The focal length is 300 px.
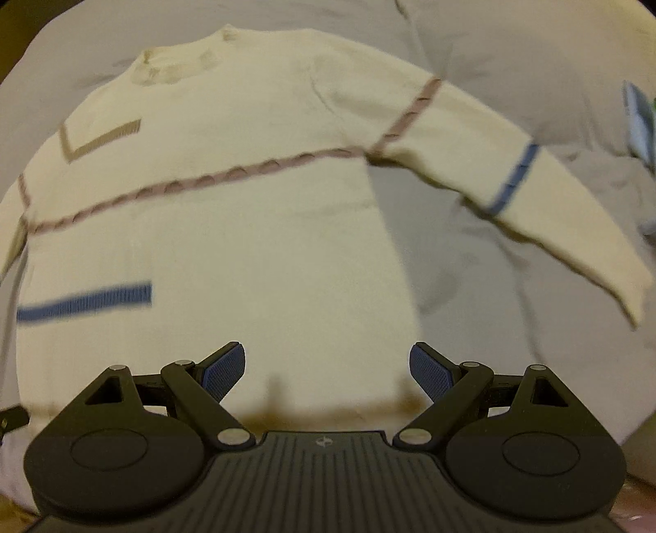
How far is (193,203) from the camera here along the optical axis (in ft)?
0.875

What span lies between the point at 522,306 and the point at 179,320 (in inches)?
12.29

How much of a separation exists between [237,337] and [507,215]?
0.272m

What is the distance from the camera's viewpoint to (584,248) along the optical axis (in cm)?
24.2

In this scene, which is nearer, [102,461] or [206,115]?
[102,461]

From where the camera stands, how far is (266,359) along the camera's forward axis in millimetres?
230

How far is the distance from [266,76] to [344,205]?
0.196m

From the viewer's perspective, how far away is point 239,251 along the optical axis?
0.254 metres

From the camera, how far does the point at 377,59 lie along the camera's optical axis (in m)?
0.294

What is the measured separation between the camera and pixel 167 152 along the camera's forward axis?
281 mm

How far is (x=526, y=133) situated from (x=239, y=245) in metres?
0.343

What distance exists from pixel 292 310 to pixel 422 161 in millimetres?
187

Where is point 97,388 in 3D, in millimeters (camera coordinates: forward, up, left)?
(68, -31, 66)

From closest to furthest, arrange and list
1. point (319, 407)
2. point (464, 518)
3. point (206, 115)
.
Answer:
point (464, 518)
point (319, 407)
point (206, 115)

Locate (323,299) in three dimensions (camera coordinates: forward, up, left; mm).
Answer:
(240, -14, -1)

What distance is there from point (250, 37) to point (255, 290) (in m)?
0.349

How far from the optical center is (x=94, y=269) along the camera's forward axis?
253mm

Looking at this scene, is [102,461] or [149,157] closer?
[102,461]

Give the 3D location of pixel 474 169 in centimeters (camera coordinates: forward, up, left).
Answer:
(26.6, 11.3, -15.3)

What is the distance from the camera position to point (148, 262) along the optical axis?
0.832 feet

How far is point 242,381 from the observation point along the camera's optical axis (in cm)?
22.6

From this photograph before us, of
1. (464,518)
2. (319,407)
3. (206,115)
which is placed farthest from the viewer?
(206,115)
